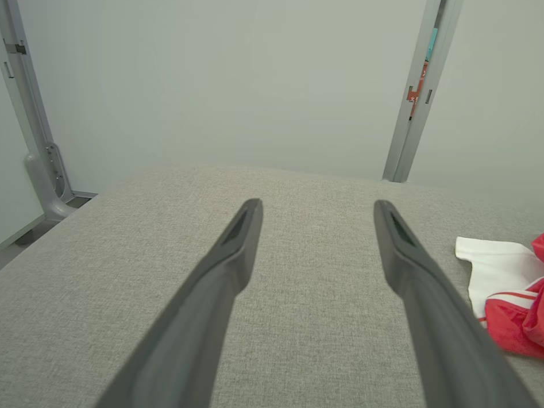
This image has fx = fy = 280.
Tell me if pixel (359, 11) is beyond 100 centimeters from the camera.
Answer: no
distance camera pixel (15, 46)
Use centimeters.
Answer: 71.2 centimeters
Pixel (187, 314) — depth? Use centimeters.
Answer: 6.6 centimeters
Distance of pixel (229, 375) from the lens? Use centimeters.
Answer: 19.9 centimeters
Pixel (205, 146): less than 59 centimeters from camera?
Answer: no
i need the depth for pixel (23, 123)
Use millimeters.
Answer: 729 millimeters
